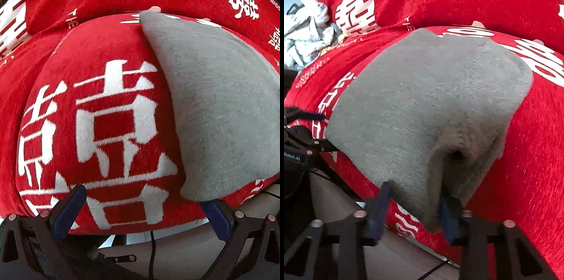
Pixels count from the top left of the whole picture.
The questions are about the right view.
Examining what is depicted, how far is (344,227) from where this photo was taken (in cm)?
5.8

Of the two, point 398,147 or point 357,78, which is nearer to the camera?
point 398,147

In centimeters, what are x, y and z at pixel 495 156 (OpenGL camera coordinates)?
(5.8, -1.3, -11.0)

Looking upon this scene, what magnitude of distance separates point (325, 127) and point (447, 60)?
27.0 cm

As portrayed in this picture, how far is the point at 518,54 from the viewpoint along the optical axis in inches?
8.54

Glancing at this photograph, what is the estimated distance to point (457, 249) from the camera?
134mm

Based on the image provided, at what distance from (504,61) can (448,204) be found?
16.2 cm

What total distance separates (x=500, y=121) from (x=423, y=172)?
0.073m

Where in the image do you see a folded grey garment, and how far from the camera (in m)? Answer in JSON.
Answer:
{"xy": [428, 110], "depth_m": 0.124}

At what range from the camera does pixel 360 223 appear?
0.212 feet

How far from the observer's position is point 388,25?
0.474 meters

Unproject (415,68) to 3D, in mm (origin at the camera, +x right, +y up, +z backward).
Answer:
(-8, 81, -154)

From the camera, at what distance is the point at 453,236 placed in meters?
0.062

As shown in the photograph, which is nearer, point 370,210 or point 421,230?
point 370,210

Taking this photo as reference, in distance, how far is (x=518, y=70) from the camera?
12.7 cm

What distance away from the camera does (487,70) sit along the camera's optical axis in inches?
5.04

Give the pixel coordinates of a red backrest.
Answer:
(476, 5)

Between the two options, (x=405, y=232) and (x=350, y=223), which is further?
(x=405, y=232)

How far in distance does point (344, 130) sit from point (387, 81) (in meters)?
0.074
